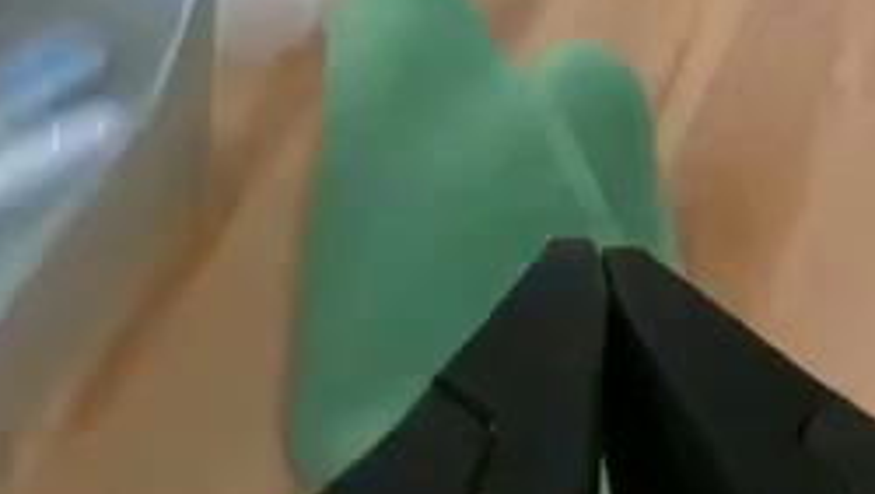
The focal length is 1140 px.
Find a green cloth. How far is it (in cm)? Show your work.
Pixel: (484, 159)
Opposite edges: (311, 218), (673, 249)
Apparent size = √((673 - 311)² + (249 - 218)²) = 363 px
Real size ≈ 9.3 cm
Depth = focal length × real size / apparent size = 1140 × 9.3 / 363 = 29.2 cm
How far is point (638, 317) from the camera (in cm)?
8.8
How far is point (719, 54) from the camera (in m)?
0.348
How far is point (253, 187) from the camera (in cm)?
30.4
